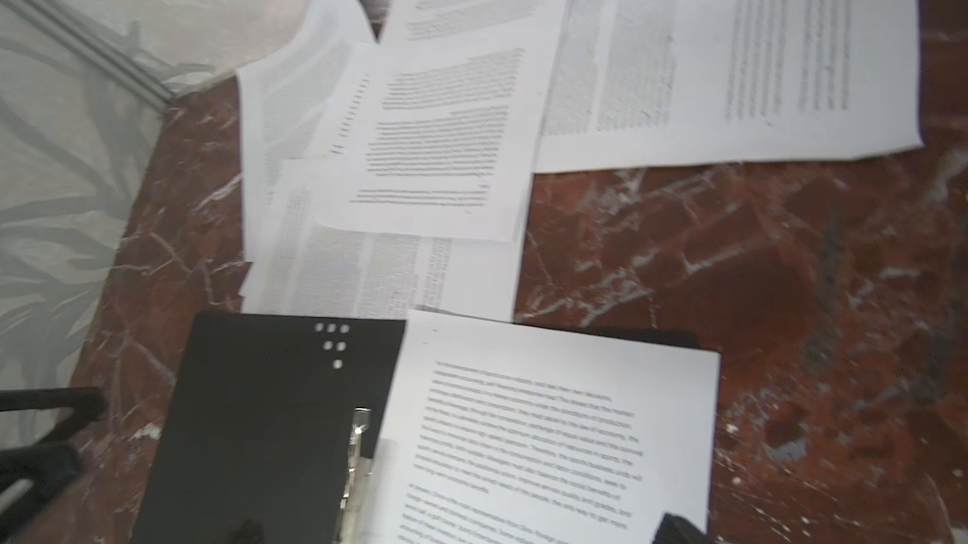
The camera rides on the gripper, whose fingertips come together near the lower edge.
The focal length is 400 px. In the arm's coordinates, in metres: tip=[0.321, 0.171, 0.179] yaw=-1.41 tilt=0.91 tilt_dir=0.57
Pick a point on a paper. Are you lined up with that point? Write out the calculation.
Paper: pixel (546, 432)
Where the gripper would land if it went straight down: (579, 490)
Gap right in the image ~ -0.017 m
Gap up in the image ~ 0.031 m
Image right, in the arm's axes = (cos(yaw), sin(yaw)) = (cos(-1.41), sin(-1.41)) = (0.160, -0.987)
Image up, in the arm's axes = (-sin(yaw), cos(yaw)) = (0.987, 0.160)
Move = gap right * image right + gap up * image up = -0.017 * (0.160, -0.987) + 0.031 * (0.987, 0.160) = (0.028, 0.022) m
Goal = tip + move = (0.321, 0.171) + (0.028, 0.022) = (0.349, 0.193) m
Length of the move = sqrt(0.028**2 + 0.022**2) = 0.036 m
Lined up (within 0.02 m)? 0.036 >= 0.02, so no
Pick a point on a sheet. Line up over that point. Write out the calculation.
Sheet: pixel (440, 147)
Where the gripper would land if it went straight down: (579, 490)
Gap right in the image ~ -0.093 m
Gap up in the image ~ 0.268 m
Image right, in the arm's axes = (cos(yaw), sin(yaw)) = (cos(-1.41), sin(-1.41)) = (0.160, -0.987)
Image up, in the arm's axes = (-sin(yaw), cos(yaw)) = (0.987, 0.160)
Move = gap right * image right + gap up * image up = -0.093 * (0.160, -0.987) + 0.268 * (0.987, 0.160) = (0.250, 0.135) m
Goal = tip + move = (0.321, 0.171) + (0.250, 0.135) = (0.571, 0.306) m
Length of the move = sqrt(0.250**2 + 0.135**2) = 0.284 m
Lined up to begin with (within 0.02 m)? 0.284 >= 0.02, so no
